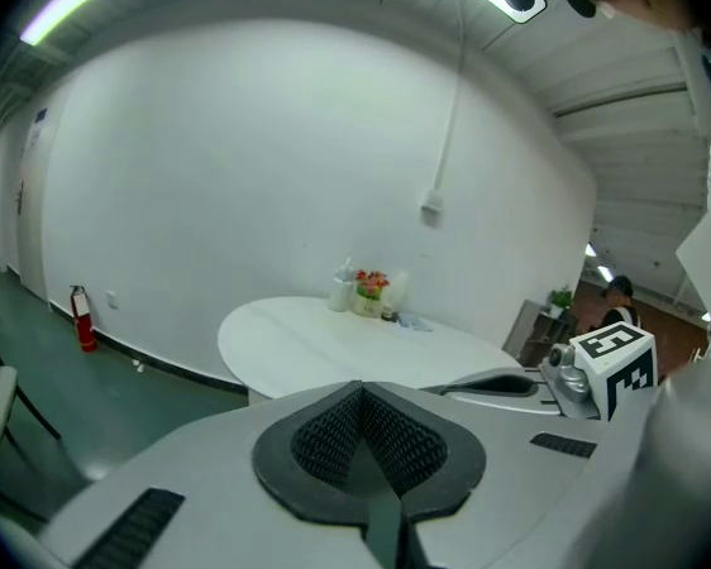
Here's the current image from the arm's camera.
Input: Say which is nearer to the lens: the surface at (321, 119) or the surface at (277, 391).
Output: the surface at (277, 391)
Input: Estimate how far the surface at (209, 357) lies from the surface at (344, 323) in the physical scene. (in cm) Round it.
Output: 84cm
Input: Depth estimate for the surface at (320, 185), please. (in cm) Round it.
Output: 76cm
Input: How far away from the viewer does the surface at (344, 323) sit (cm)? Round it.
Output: 69cm
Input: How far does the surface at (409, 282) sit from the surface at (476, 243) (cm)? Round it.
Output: 45cm
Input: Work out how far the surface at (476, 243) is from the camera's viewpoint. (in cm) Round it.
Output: 94cm
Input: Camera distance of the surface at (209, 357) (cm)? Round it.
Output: 88cm
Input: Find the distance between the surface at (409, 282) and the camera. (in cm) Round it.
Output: 94cm
